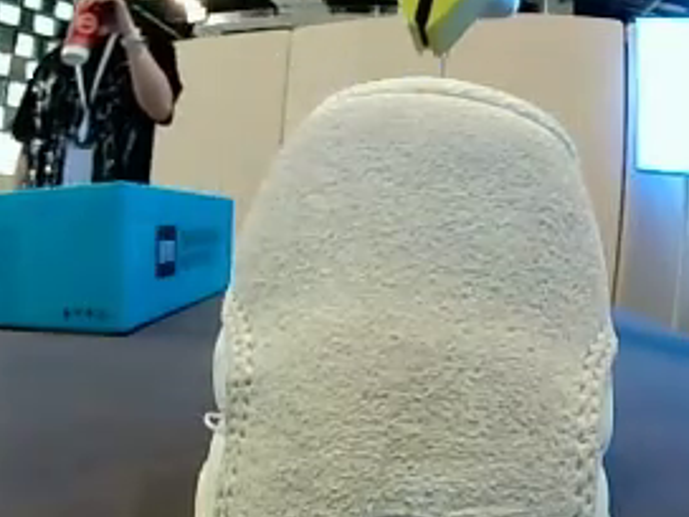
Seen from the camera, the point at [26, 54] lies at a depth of 210.7 inches.
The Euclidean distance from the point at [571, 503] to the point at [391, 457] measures 1.1 inches.
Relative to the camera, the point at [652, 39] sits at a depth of 69.3 inches.
